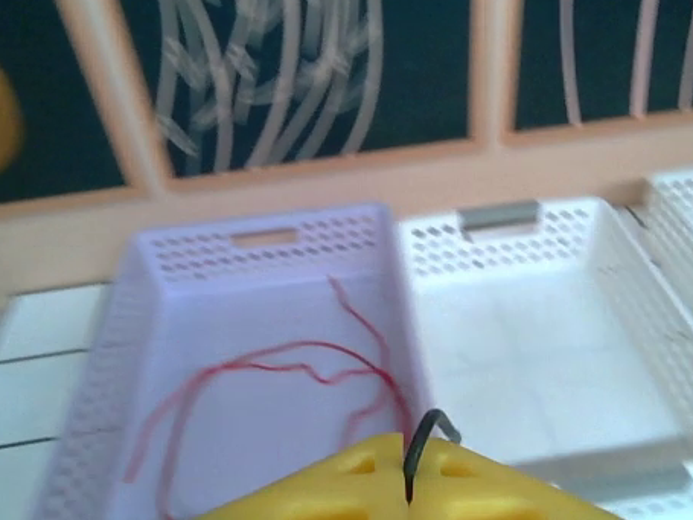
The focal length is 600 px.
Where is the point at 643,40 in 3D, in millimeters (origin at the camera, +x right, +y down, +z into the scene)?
(296, -219, 572)

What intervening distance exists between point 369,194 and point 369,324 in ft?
0.488

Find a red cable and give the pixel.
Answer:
(308, 369)

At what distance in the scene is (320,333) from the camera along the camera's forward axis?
0.580 metres

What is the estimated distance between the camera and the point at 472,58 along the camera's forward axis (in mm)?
568

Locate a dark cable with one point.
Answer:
(425, 435)

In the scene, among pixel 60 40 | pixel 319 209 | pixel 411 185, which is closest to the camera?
pixel 60 40

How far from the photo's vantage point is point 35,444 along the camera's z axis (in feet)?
1.716

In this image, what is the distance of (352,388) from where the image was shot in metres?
0.526

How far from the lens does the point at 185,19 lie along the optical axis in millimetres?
520

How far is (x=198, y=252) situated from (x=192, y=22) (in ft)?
0.714

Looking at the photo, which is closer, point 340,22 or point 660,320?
point 660,320

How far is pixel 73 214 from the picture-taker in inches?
24.70

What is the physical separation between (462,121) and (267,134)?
0.197m

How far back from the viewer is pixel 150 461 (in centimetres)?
49.4

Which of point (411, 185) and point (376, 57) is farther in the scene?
point (411, 185)

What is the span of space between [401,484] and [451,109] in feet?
1.842

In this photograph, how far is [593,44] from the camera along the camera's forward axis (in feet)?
1.873

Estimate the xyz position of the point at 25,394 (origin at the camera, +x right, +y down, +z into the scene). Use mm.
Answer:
(-289, 121, 568)
